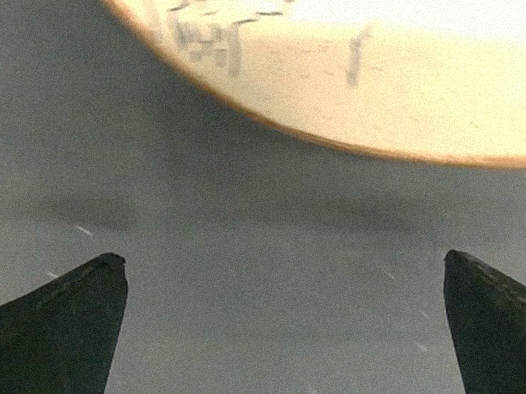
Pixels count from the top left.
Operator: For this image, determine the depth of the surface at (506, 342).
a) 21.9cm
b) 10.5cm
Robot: b)
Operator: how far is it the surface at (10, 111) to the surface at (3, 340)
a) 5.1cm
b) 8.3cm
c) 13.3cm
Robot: b)
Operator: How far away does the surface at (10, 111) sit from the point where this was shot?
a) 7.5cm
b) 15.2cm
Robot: b)
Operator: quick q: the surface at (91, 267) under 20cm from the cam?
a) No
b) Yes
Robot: b)
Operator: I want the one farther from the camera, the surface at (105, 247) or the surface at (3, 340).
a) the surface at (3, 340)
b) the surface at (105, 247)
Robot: b)
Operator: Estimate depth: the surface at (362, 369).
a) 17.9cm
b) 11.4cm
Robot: a)
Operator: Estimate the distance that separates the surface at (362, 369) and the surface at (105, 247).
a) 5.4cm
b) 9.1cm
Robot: b)
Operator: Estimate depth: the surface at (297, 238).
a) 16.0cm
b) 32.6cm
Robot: a)
